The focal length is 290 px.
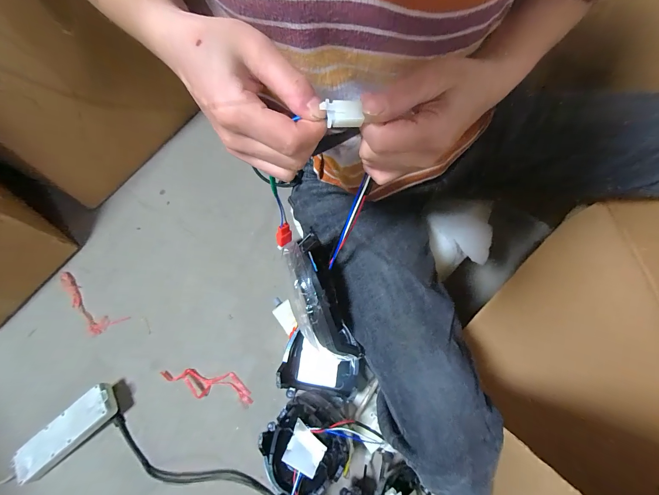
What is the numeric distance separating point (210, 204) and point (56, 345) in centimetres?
56.8

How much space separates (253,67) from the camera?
155mm

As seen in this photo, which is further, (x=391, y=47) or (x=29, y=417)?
(x=29, y=417)

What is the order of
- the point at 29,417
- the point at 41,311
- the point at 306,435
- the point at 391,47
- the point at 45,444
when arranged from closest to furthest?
the point at 391,47
the point at 306,435
the point at 45,444
the point at 29,417
the point at 41,311

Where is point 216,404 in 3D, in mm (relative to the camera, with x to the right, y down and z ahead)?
(-269, 375, 689)

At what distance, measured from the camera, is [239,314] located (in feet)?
2.55

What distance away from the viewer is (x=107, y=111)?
2.969 ft

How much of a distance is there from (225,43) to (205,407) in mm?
759

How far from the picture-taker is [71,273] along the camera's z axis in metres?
0.85

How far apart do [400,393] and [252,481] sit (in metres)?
0.49

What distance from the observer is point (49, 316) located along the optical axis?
826 mm

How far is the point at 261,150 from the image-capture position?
0.563 ft

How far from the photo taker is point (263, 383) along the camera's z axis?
70.8 centimetres

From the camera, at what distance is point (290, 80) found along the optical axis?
0.16m

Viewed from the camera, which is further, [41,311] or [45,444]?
[41,311]

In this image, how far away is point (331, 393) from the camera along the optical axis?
1.533 ft

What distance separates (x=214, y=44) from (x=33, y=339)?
105.7 cm

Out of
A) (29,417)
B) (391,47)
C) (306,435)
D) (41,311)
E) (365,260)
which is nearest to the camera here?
(391,47)

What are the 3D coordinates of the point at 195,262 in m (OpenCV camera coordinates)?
(-0.402, 0.044, 0.864)

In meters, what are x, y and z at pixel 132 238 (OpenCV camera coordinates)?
(-0.614, -0.029, 0.899)

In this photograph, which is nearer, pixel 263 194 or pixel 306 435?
pixel 306 435

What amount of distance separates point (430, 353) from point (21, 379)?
3.393ft

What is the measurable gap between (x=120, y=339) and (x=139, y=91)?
2.670 ft
